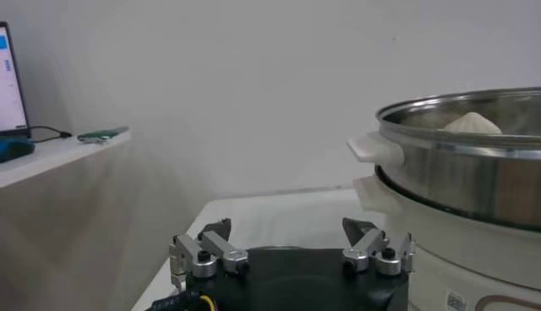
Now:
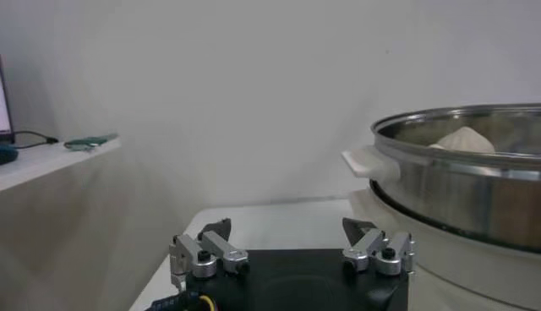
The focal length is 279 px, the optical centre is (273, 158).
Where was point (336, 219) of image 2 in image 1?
[343, 207]
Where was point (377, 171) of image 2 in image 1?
[381, 156]
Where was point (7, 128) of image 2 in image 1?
[23, 123]
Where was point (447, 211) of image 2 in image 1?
[451, 193]
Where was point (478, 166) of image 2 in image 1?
[483, 147]
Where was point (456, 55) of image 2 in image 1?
[464, 40]
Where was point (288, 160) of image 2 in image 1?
[295, 151]
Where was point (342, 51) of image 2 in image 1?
[348, 40]
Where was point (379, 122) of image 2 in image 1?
[384, 110]
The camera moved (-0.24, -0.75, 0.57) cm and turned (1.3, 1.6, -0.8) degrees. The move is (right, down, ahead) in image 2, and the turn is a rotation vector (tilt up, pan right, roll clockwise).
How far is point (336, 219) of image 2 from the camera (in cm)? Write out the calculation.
Match in image 1: (343, 207)
Lens distortion: small
Corrected for the turn = (343, 207) rotated by (-1.3, -1.6, 0.8) degrees = (334, 214)
Disparity in y = 214 - 219 = -5 px, too small to triangulate
Estimated depth: about 57.8 cm
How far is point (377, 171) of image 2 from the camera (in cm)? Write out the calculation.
Match in image 1: (381, 156)
Lens distortion: small
Corrected for the turn = (381, 156) rotated by (-1.3, -1.6, 0.8) degrees = (372, 164)
Disparity in y = 164 - 171 = -7 px, too small to triangulate
Estimated depth: about 28.2 cm
